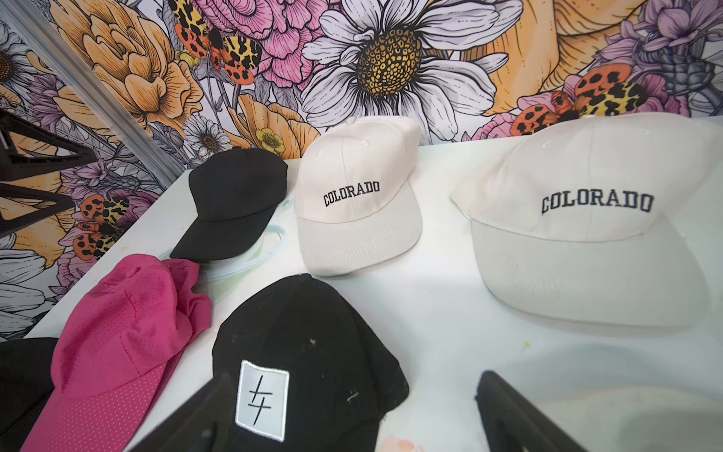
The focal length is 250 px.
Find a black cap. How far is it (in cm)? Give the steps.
Pixel: (237, 185)
Endpoints: (220, 259), (245, 149)
Size in pixels = sqrt((245 - 220)**2 + (259 - 149)**2) = 113 px
Actual size ~ 18.0 cm
Depth = focal length * actual size / size in pixels = 250 * 18.0 / 113 = 39.8 cm
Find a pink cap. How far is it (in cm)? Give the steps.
Pixel: (134, 322)
Endpoints: (64, 326), (156, 391)
Size in pixels = sqrt((156 - 64)**2 + (391 - 326)**2) = 113 px
Actual size ~ 12.2 cm
Depth = focal length * actual size / size in pixels = 250 * 12.2 / 113 = 27.0 cm
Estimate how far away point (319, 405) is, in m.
0.20
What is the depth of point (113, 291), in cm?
29.4
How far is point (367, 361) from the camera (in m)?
0.21
